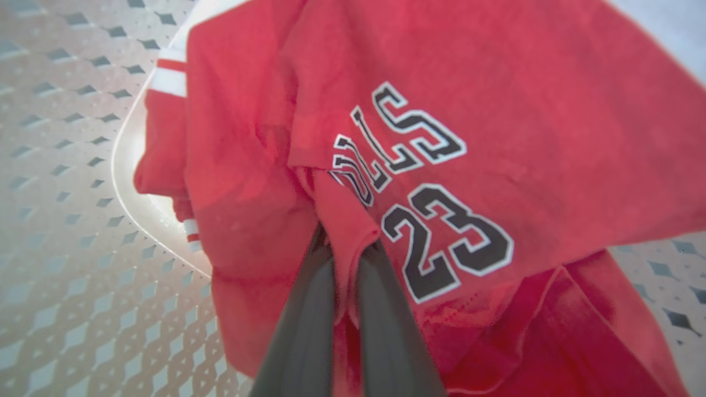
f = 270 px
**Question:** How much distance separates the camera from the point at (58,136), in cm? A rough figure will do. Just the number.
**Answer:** 9

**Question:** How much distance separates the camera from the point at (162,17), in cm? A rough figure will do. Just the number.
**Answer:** 10

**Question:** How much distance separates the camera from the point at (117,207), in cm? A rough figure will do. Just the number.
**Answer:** 13

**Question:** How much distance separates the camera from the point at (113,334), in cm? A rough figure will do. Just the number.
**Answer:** 11

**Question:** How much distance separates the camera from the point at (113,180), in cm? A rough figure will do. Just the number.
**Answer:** 13

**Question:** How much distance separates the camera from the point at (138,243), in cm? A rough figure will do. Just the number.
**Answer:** 14

